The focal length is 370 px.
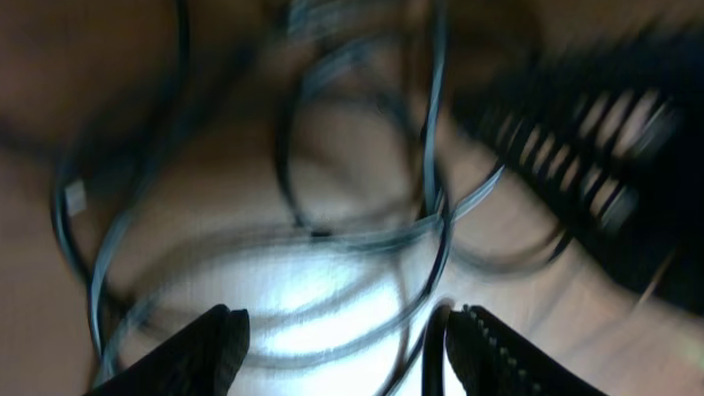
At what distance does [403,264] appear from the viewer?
0.568 feet

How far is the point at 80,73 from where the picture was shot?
0.131 m

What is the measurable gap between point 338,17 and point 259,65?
0.125 ft

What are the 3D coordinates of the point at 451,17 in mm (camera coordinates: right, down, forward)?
(44, -79, 161)

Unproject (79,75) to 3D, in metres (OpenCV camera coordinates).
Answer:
(-0.098, -0.044, 0.131)

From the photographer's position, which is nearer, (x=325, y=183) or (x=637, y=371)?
(x=325, y=183)

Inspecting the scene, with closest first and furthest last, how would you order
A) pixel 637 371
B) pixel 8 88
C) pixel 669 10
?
pixel 8 88 → pixel 669 10 → pixel 637 371

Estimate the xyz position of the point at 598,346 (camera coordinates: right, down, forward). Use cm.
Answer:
(14.1, 8.5, 21.0)

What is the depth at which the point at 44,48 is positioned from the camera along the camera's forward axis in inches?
5.02

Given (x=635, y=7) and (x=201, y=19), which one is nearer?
(x=201, y=19)

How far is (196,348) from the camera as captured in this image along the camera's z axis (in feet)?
0.245

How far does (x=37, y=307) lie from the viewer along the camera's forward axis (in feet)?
0.456

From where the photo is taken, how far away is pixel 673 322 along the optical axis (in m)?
0.220

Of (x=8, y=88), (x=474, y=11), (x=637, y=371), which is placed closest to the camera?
(x=8, y=88)

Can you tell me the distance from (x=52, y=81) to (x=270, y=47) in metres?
0.078

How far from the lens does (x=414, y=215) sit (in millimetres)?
171

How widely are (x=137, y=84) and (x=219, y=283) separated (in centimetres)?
8.4

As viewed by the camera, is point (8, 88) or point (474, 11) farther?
point (474, 11)

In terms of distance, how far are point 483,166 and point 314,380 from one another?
0.418 ft

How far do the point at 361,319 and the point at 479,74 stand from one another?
125 mm

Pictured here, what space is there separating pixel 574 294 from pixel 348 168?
0.144 m

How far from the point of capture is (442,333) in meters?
0.184

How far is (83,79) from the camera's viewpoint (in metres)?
0.132
